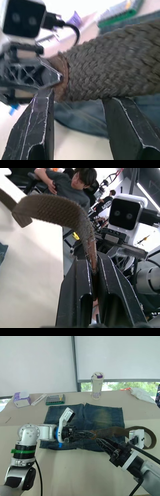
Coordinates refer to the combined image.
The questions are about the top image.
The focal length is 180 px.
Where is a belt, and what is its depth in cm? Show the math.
Position in the image: (140, 61)
Edges: (129, 25), (137, 95)
Size in the image = √((137 − 129)² + (95 − 25)²) = 70 px
Physical size ≈ 3.3 cm
Distance from the camera = focal length × physical size / size in the image = 180 × 3.3 / 70 = 8.5 cm
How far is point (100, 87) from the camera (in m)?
0.09
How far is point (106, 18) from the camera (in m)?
0.60
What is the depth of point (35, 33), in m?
0.20
